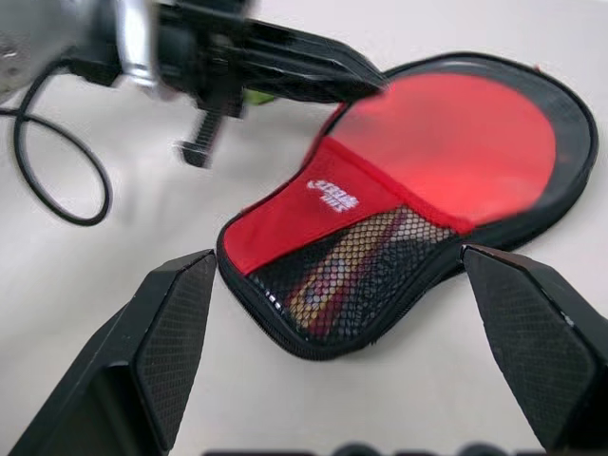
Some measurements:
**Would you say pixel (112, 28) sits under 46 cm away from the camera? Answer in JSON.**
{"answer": true}

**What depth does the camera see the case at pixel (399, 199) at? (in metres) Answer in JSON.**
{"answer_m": 0.233}

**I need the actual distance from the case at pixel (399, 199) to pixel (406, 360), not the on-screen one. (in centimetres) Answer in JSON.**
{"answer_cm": 9.5}

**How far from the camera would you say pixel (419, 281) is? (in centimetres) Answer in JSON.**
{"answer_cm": 20.3}

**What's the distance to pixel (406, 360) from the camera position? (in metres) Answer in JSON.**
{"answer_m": 0.192}

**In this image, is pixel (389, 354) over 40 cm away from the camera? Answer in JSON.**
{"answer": false}

